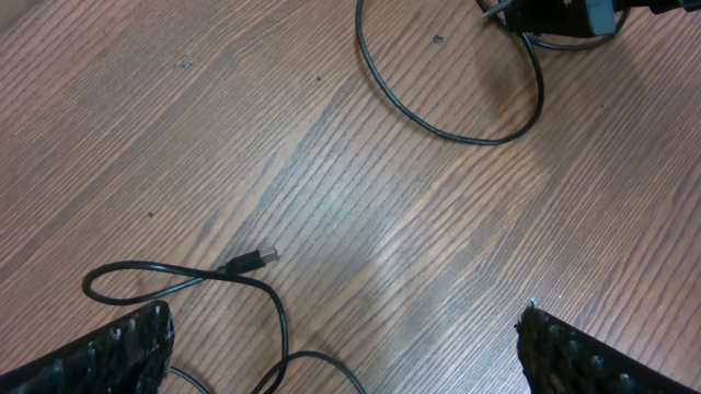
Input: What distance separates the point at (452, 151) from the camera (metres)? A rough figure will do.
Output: 0.31 m.
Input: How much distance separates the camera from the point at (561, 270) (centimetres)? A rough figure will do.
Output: 30 cm.
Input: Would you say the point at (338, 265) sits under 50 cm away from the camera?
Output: Yes.
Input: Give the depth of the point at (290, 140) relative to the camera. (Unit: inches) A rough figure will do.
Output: 12 in.
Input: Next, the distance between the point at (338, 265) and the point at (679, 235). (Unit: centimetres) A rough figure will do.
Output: 30 cm.
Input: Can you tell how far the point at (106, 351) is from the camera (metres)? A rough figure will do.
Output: 0.07 m.
